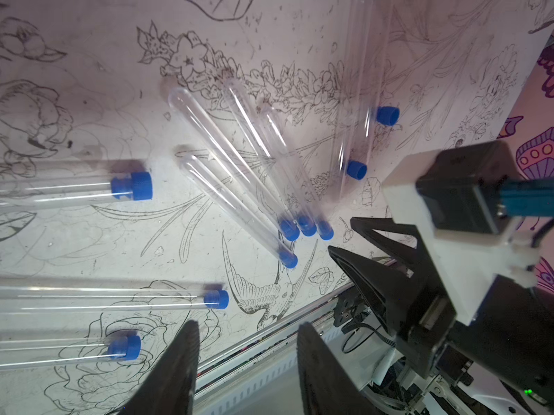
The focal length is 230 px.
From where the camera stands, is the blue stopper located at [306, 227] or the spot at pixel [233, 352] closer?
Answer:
blue stopper located at [306, 227]
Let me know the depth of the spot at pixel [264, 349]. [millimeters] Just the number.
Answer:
320
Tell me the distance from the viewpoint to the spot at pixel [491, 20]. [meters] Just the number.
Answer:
0.299
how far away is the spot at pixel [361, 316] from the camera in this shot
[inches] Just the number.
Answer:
18.4
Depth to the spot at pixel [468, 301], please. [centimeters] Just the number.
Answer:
14.4
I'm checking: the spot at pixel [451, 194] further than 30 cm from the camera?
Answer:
no
